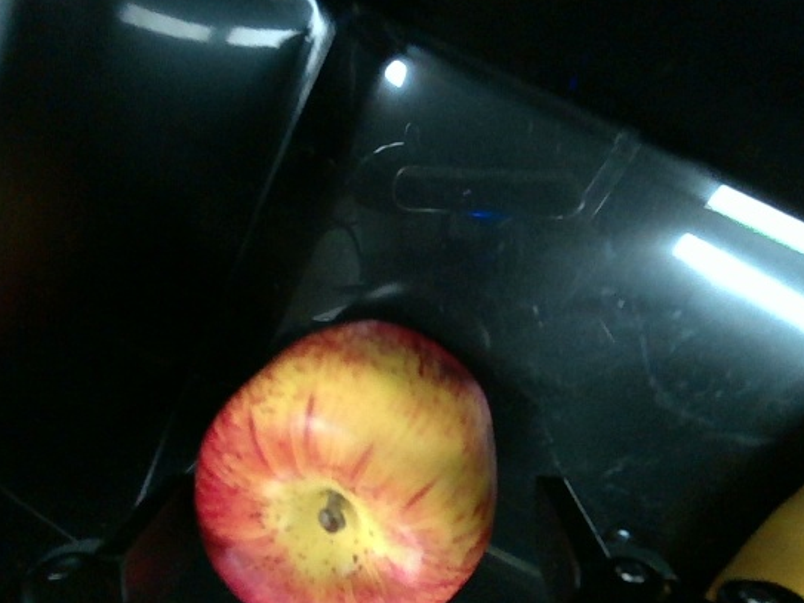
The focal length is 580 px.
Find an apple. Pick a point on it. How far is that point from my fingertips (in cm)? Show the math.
Where the fingertips would meet: at (365, 509), depth ≈ 16.4 cm
Apple: at (345, 470), depth ≈ 11.6 cm
Ahead = object depth − fingertip depth = 11.6 − 16.4 = -4.8 cm
Right of the fingertips ≈ -0.1 cm
Down from the fingertips ≈ -2.6 cm
Straight-line distance = √(ahead² + right² + down²) = √((-4.8)² + (-0.1)² + (-2.6)²) = 5.5 cm
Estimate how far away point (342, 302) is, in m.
0.185
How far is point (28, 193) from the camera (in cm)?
11.3
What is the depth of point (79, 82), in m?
0.110
